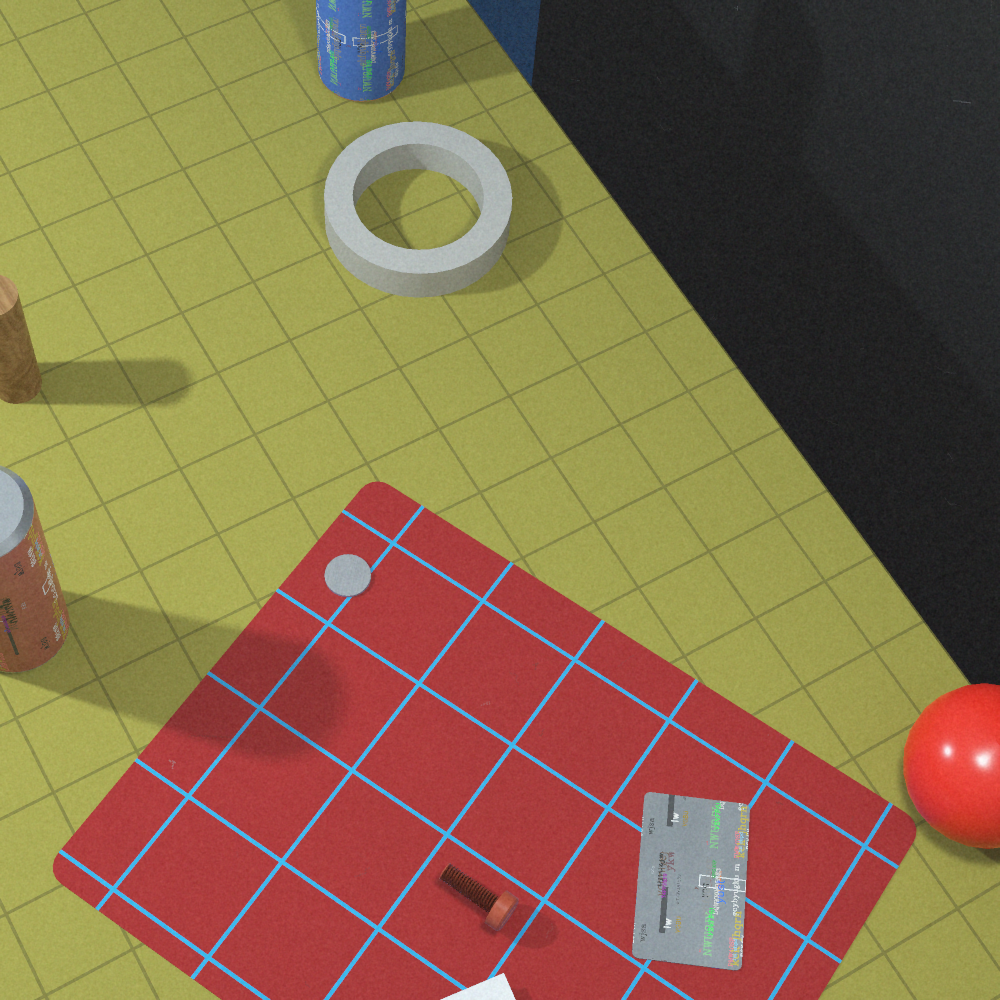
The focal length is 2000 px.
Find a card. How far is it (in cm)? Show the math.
Location: (691, 881)
Endpoints: (686, 964), (699, 798)
Apparent span = √((699 − 686)² + (964 − 798)²) = 167 px
True span ≈ 8.5 cm
Distance = focal length × true span ÷ apparent span = 2000 × 8.5 ÷ 167 = 101.8 cm
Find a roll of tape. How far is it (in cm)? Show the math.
Location: (424, 154)
Endpoints: (325, 210), (510, 210)
Apparent span = 510 − 325 = 185 px
True span ≈ 10.7 cm
Distance = focal length × true span ÷ apparent span = 2000 × 10.7 ÷ 185 = 115.7 cm
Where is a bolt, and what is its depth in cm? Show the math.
Location: (481, 897)
Endpoints: (443, 870), (509, 916)
Apparent span = √((509 − 443)² + (916 − 870)²) = 80 px
True span ≈ 4.0 cm
Distance = focal length × true span ÷ apparent span = 2000 × 4.0 ÷ 80 = 100.0 cm
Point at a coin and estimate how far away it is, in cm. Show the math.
Location: (347, 575)
Endpoints: (325, 575), (370, 575)
Apparent span = 370 − 325 = 45 px
True span ≈ 2.4 cm
Distance = focal length × true span ÷ apparent span = 2000 × 2.4 ÷ 45 = 106.7 cm
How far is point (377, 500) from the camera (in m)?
1.087
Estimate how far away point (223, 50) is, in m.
1.230
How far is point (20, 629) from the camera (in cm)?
98.2
